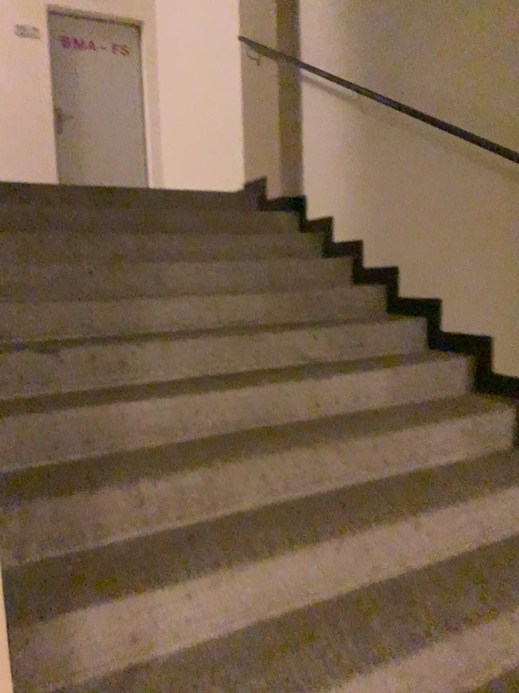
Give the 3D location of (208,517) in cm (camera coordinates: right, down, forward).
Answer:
(-14, 51, 167)

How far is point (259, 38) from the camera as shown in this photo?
12.5ft

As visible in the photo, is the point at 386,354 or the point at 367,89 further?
the point at 367,89

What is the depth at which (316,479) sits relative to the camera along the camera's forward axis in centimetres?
186

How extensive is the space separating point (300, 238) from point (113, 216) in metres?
1.13

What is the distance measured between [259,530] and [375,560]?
1.12ft

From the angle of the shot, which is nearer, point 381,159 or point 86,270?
point 86,270

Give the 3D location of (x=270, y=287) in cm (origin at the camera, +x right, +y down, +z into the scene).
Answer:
(6, -27, 297)

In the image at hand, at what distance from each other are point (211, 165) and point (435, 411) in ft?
10.6

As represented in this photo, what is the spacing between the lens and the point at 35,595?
4.44 feet

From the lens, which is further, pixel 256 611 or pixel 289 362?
pixel 289 362

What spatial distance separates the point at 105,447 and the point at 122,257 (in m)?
1.35

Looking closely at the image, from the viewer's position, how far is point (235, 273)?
3.04m

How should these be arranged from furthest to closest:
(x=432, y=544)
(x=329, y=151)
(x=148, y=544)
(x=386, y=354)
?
(x=329, y=151) → (x=386, y=354) → (x=432, y=544) → (x=148, y=544)

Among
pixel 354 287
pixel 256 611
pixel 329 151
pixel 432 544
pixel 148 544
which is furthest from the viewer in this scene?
pixel 329 151

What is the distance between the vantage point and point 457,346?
2670 millimetres

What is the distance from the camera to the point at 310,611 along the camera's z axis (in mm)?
1471

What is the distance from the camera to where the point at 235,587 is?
4.83ft

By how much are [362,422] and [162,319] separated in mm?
974

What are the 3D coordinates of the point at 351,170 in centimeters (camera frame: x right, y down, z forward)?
(54, -97, 334)

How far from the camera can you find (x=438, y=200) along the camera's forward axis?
2736 millimetres

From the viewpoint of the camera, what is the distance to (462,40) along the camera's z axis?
8.25ft

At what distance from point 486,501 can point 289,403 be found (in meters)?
0.74
